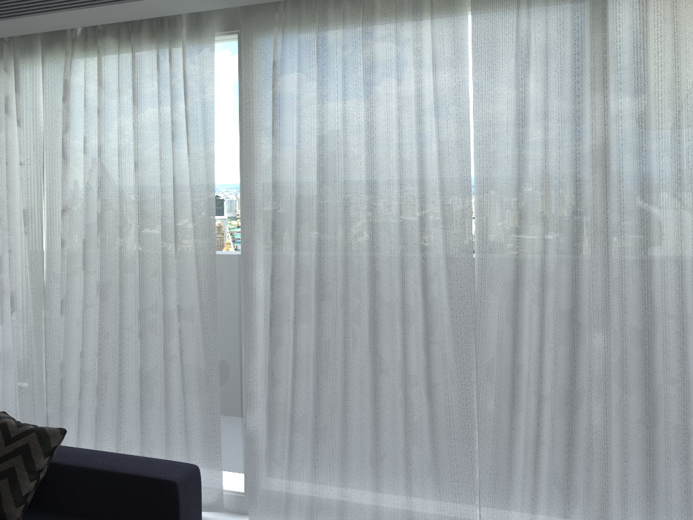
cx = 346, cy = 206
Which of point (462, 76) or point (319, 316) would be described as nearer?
point (462, 76)

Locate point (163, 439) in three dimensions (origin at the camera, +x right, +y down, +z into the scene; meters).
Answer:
(-0.97, 1.23, 3.18)

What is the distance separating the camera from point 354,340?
9.12ft

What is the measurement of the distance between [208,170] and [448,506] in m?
1.94

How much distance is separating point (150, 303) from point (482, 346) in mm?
1730

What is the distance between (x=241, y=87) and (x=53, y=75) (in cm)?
115

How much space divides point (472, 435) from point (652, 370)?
2.57 ft

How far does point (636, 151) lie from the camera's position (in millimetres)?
2368

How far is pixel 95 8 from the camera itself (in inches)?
113

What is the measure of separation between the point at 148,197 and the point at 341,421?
1.52 metres

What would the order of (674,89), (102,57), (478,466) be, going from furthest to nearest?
(102,57)
(478,466)
(674,89)

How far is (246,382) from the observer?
2.93 metres

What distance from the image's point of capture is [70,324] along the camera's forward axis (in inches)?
130

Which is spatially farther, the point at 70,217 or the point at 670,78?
the point at 70,217

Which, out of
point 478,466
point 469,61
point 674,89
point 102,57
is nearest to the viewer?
point 674,89

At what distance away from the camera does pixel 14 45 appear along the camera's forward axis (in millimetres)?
3397

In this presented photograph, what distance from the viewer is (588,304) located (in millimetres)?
2470

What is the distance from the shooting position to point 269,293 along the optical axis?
294cm

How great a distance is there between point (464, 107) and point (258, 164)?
102 centimetres

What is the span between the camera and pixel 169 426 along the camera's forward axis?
3.12 metres

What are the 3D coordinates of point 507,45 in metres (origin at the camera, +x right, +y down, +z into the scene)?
(0.69, -0.69, 2.57)

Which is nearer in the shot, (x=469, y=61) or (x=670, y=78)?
(x=670, y=78)

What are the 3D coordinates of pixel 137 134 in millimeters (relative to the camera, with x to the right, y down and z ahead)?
(-1101, -379, 3141)
